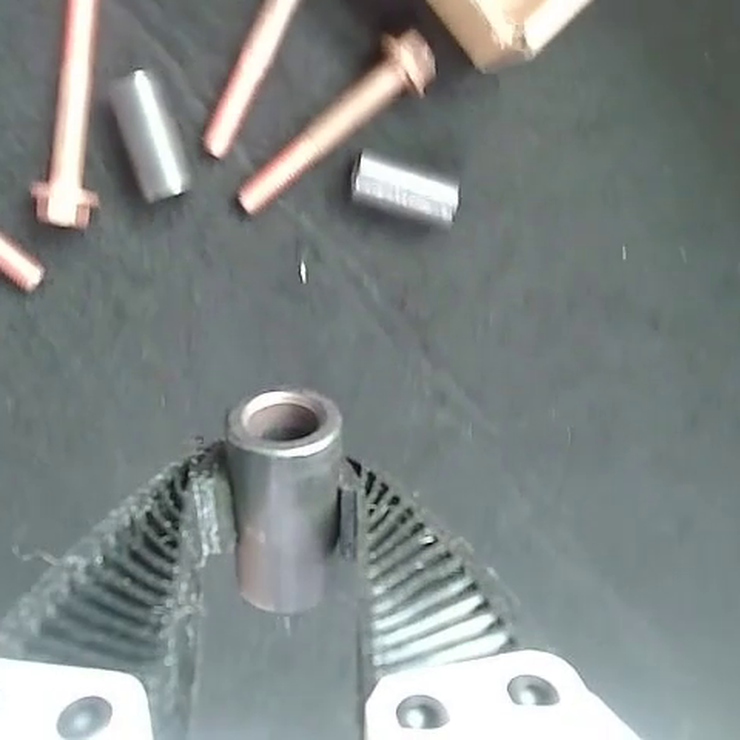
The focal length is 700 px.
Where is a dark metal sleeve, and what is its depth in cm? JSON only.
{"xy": [284, 494], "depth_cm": 11.4}
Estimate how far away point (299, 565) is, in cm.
12.2
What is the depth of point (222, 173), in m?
0.241
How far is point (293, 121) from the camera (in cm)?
24.0
